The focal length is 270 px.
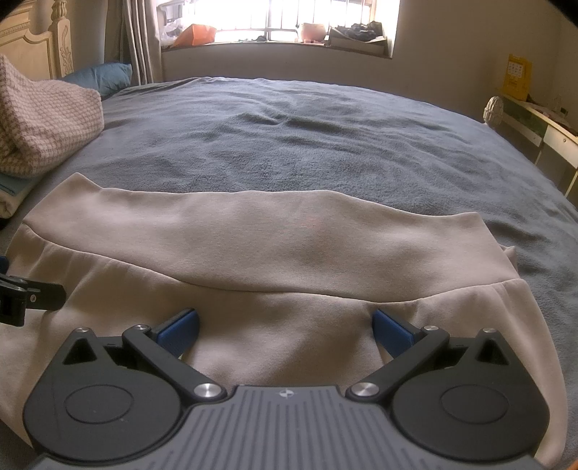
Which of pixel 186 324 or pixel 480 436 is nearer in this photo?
pixel 480 436

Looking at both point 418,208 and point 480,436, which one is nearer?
point 480,436

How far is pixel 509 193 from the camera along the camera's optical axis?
0.321 meters

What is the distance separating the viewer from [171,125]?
0.410m

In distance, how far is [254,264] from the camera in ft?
0.509

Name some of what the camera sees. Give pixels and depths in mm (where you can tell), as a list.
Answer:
- blue pillow [101, 77]: 696 mm
- small white table [542, 126]
- headboard [39, 47]
- window sill [282, 43]

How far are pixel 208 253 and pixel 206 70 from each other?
1.697 m

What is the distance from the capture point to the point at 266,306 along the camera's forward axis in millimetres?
140

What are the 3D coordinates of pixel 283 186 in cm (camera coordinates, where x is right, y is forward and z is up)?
(-0.4, 27.3, 6.2)

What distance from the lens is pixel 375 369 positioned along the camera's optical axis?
12.6 centimetres

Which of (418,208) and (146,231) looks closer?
(146,231)

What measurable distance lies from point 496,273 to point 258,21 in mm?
2408

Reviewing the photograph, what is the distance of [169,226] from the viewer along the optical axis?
0.177m

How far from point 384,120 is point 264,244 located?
46.4 centimetres

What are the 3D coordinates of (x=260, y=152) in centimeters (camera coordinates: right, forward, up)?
(-3.5, 33.4, 12.2)

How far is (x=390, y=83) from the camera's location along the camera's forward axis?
128.4cm

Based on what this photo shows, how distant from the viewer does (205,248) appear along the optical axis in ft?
0.536

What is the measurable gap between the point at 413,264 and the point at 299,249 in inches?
3.08
